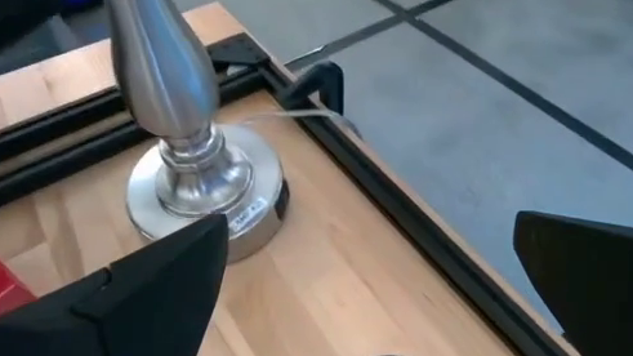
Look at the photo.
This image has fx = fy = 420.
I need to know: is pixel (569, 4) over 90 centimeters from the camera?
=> yes
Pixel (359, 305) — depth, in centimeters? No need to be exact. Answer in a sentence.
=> The range from the camera to pixel (359, 305) is 32 centimeters.
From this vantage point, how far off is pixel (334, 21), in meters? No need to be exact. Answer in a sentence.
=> From where the picture was taken, pixel (334, 21) is about 2.06 meters away.
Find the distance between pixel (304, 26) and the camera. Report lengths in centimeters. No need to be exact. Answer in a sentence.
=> Along the camera's viewing axis, pixel (304, 26) is 205 centimeters out.
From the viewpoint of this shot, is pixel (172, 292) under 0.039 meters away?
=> no
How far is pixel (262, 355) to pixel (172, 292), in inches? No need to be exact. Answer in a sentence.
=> The Euclidean distance from pixel (262, 355) to pixel (172, 292) measures 9 inches.
